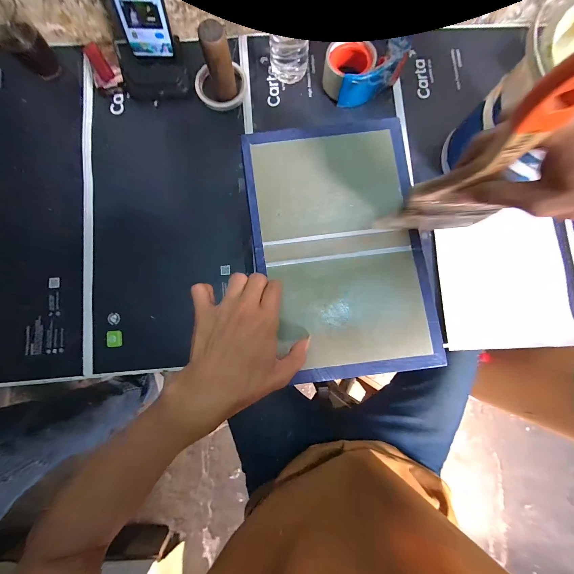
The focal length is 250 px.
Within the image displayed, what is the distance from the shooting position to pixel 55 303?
43.0cm

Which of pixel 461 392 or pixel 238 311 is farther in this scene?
pixel 461 392

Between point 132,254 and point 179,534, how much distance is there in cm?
135.5

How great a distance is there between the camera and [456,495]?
4.200 ft

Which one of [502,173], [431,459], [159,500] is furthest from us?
[159,500]

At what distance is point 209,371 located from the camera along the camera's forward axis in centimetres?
21.0

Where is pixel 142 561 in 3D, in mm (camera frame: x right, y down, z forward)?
(-568, 1076, 986)

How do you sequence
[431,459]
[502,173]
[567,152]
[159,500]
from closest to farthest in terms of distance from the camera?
1. [567,152]
2. [502,173]
3. [431,459]
4. [159,500]

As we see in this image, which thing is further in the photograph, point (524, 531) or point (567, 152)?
point (524, 531)

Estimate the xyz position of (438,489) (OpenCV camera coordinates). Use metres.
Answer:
(0.235, 0.315, 0.390)

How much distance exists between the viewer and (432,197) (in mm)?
246

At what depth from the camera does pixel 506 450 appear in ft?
4.067

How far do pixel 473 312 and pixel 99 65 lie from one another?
84.9 cm

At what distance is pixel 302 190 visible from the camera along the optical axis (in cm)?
31.7

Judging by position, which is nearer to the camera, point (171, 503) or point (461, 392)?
point (461, 392)

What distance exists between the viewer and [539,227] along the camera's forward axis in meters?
0.467

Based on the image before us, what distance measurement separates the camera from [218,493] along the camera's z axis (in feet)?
3.790

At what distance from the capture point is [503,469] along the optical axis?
1.239 m

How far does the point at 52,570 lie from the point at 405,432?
1.683ft

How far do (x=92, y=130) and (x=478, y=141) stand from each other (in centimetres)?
61.5

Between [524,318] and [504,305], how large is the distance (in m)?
0.038

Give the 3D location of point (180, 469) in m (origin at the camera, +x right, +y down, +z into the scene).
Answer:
(-0.499, 0.857, 1.177)
